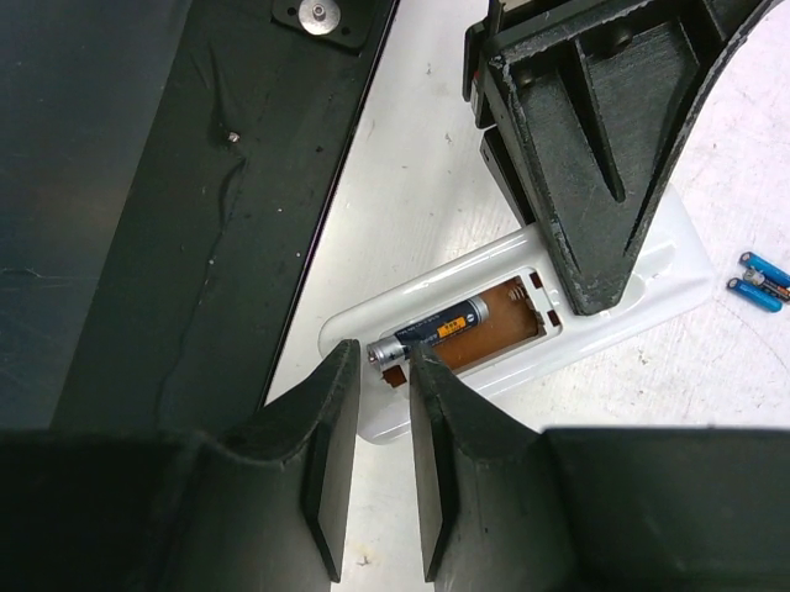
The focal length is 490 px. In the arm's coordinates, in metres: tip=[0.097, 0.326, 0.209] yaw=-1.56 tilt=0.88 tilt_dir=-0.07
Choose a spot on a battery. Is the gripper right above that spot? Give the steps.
Battery: at (464, 315)
Going straight down, the gripper lands at: (382, 354)
Error right in the image ≈ 0.026 m
Error up in the image ≈ 0.013 m
Image right, in the arm's axes = (cos(yaw), sin(yaw)) = (cos(-1.56), sin(-1.56)) = (0.011, -1.000)
Image up, in the arm's axes = (-sin(yaw), cos(yaw)) = (1.000, 0.011)
Move = error right × image right + error up × image up = 0.026 × (0.011, -1.000) + 0.013 × (1.000, 0.011) = (0.013, -0.026) m
Target = tip + move = (0.097, 0.326) + (0.013, -0.026) = (0.110, 0.300) m
Length of the move = √(0.013² + (-0.026)²) = 0.029 m
Lined up (within 0.02 m)? 0.029 ≥ 0.02, so no
